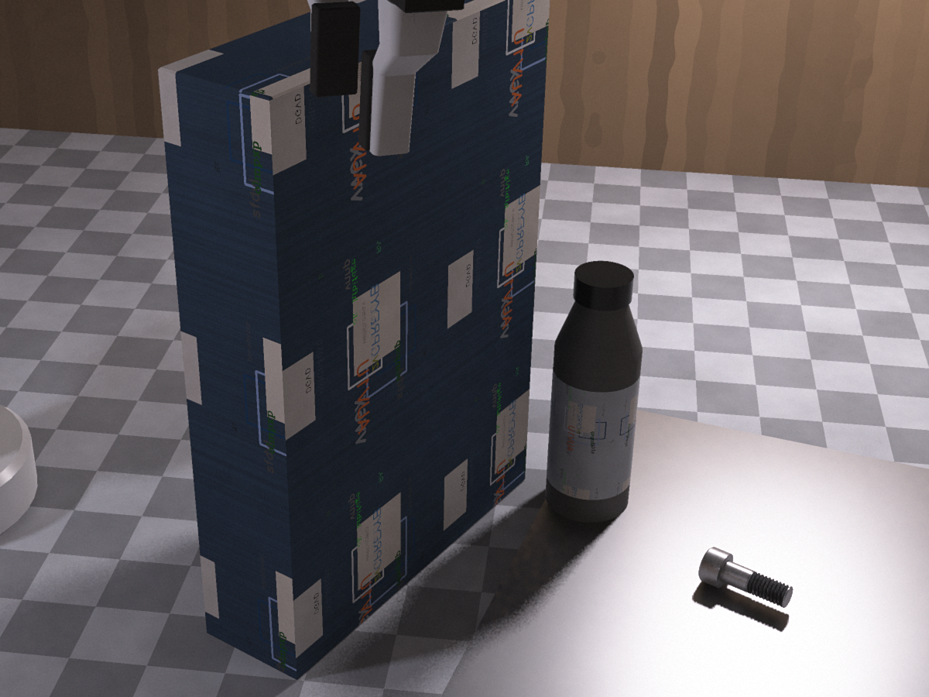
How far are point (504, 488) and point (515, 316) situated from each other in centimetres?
10.6

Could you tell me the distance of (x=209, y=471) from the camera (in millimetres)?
648

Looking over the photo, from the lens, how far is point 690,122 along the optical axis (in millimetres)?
1186

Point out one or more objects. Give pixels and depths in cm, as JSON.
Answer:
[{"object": "bolt", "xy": [742, 578], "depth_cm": 72.5}, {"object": "bottle", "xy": [594, 397], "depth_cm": 74.5}]

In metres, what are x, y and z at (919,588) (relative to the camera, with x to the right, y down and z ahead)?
(0.232, 0.122, 0.742)

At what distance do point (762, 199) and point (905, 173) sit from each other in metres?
0.125

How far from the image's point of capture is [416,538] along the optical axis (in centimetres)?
73.1

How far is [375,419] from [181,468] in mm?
201

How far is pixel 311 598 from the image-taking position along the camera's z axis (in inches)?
26.15

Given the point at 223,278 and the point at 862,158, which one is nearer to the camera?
the point at 223,278

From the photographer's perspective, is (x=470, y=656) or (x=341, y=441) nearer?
(x=341, y=441)

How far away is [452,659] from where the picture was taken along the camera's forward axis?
2.266ft

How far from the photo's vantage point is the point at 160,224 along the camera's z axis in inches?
43.25

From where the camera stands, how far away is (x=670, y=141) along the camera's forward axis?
119.6 cm

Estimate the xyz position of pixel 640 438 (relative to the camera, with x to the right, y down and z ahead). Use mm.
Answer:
(103, 53, 856)

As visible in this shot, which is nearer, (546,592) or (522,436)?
(546,592)

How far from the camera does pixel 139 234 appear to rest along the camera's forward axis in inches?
42.62

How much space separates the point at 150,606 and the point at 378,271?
0.716 feet
